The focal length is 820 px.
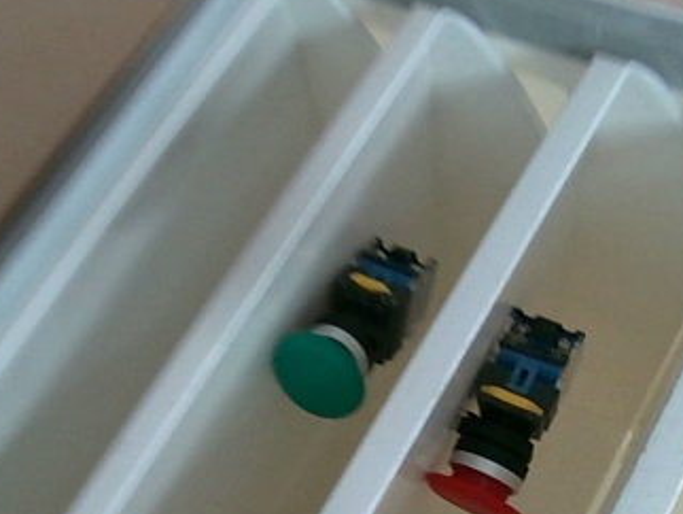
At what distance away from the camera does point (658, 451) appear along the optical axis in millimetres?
213

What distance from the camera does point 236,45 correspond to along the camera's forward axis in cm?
31.5

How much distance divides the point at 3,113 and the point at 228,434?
0.13 metres

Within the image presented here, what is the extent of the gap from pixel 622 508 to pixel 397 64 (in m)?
0.17

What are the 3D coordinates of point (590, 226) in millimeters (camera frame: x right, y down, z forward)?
(102, -12, 349)

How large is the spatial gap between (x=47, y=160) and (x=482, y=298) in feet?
0.51

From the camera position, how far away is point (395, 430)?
23.7 cm

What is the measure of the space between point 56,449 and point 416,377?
5.90 inches

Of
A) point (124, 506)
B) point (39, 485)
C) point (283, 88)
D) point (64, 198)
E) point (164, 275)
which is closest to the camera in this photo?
point (124, 506)

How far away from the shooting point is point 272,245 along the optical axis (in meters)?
0.27

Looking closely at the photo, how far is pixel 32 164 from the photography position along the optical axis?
11.11 inches

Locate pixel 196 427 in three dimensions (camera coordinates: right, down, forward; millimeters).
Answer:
(-48, 56, 264)

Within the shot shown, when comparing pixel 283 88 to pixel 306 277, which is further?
pixel 283 88

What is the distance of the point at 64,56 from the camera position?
277mm

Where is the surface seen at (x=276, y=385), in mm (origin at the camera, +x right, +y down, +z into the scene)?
(-25, 49, 309)

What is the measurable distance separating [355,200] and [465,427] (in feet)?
0.31

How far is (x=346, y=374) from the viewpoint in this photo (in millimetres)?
298

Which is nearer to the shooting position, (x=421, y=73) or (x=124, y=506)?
(x=124, y=506)

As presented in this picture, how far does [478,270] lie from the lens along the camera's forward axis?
26.1 centimetres

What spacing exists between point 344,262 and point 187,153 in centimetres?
7.2

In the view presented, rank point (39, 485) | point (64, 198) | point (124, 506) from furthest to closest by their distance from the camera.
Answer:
point (39, 485), point (64, 198), point (124, 506)

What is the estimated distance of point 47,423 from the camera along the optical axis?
29.8cm

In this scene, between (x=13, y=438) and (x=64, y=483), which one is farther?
(x=64, y=483)
